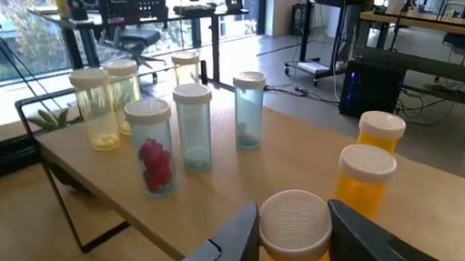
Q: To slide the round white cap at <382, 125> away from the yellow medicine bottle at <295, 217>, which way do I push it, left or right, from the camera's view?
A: right
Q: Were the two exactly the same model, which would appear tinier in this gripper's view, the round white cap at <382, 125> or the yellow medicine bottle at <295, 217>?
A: the round white cap
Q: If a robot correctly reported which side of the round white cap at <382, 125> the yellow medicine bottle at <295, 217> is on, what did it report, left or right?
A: left
